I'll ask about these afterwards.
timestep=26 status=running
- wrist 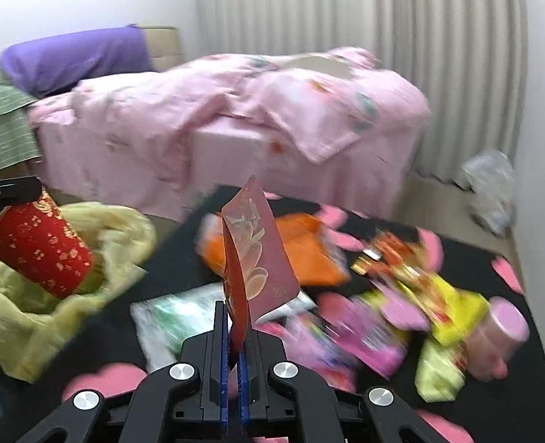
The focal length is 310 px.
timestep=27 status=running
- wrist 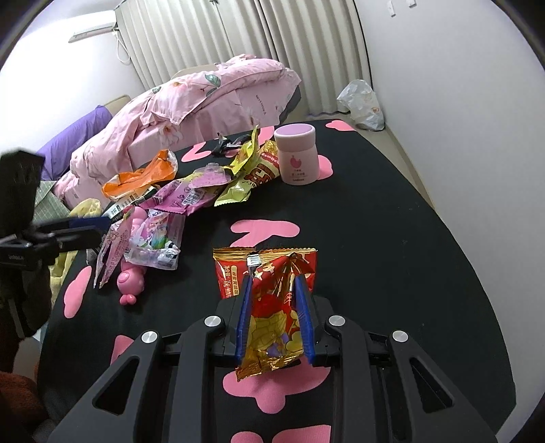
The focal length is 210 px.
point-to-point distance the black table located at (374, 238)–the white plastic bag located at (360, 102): 164.6 cm.
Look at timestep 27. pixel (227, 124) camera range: 54.7 cm.
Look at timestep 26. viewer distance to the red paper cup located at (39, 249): 18.6 cm.
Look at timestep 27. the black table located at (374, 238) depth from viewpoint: 17.7 cm.
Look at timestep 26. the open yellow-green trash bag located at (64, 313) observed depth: 25.6 cm.
